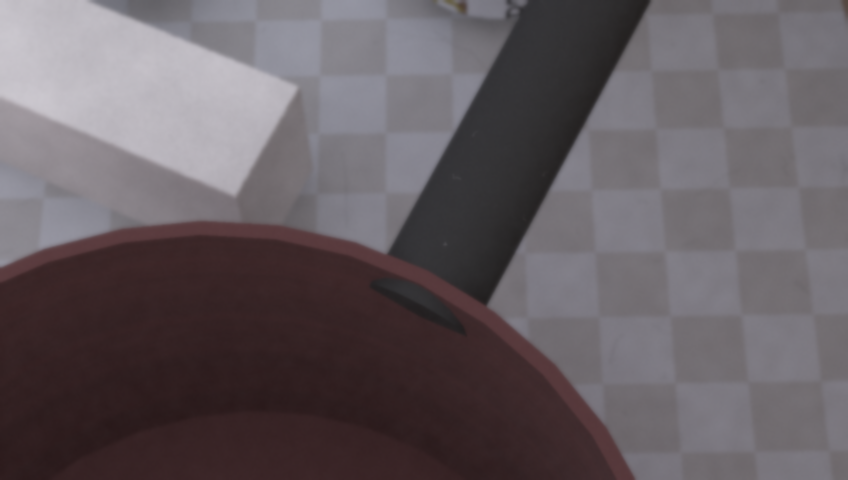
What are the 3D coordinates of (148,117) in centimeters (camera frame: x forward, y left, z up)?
(38.6, 6.4, 2.8)

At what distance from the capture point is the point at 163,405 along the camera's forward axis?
1.255ft

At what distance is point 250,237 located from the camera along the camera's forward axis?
312mm

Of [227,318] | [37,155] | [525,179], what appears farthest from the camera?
[37,155]

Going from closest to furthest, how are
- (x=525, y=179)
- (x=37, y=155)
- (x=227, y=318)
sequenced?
(x=525, y=179)
(x=227, y=318)
(x=37, y=155)

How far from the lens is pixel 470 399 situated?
341 mm

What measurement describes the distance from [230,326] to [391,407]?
44 mm

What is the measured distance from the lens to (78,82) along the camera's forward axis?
390 millimetres

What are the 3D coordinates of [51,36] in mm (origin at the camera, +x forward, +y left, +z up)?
(396, 88, 48)

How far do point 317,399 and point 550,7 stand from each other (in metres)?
0.113

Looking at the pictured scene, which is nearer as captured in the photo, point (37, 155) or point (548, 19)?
point (548, 19)

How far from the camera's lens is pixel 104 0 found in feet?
1.473

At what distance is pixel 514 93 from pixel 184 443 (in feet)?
0.421

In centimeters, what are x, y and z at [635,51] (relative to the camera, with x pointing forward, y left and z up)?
(43.9, -5.6, 5.0)

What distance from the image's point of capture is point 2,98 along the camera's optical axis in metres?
0.389

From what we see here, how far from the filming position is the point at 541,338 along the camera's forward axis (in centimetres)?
40.5

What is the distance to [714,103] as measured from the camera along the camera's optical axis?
1.418 feet

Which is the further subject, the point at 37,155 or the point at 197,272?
the point at 37,155

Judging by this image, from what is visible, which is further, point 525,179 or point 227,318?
point 227,318

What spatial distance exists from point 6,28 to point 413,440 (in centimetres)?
13.7

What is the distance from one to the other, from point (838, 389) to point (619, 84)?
0.319ft

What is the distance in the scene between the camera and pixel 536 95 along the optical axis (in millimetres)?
316

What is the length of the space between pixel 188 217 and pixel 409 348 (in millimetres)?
88
